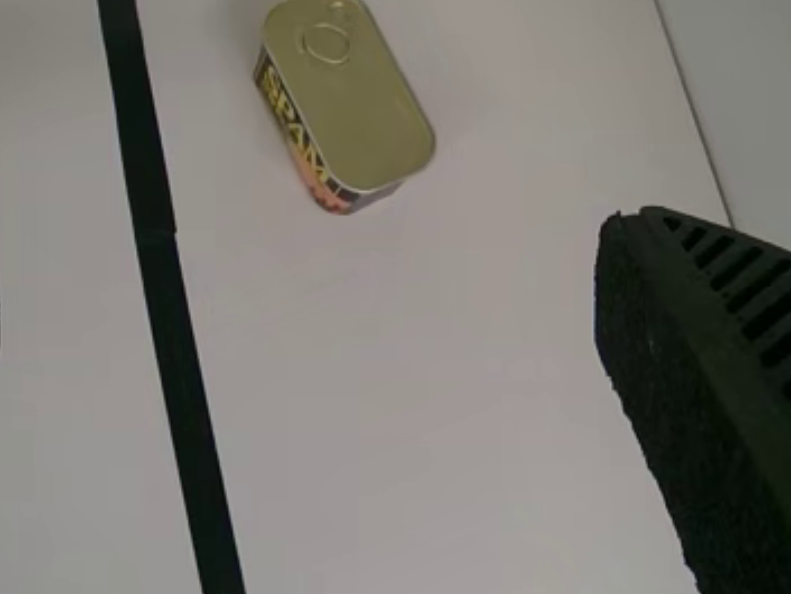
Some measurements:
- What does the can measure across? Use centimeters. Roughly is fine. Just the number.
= 6
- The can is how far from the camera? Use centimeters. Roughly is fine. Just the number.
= 40
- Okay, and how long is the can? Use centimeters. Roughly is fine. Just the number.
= 10
